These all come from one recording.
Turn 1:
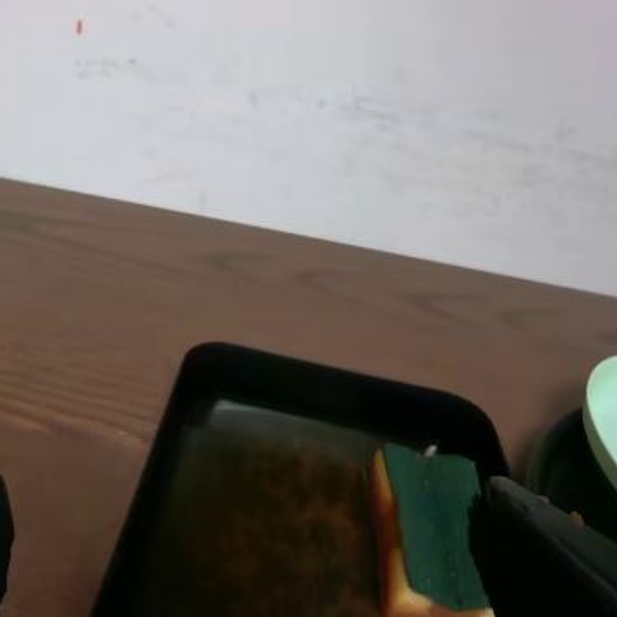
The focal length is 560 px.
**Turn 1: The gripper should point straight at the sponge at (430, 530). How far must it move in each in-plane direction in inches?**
right: 3.6 inches, down: 5.4 inches

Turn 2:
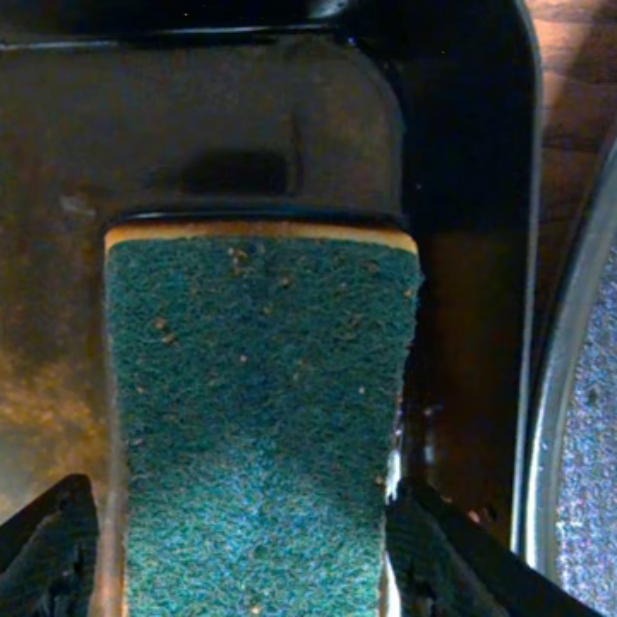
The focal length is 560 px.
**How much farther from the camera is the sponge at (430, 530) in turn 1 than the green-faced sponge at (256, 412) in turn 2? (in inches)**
6.9 inches

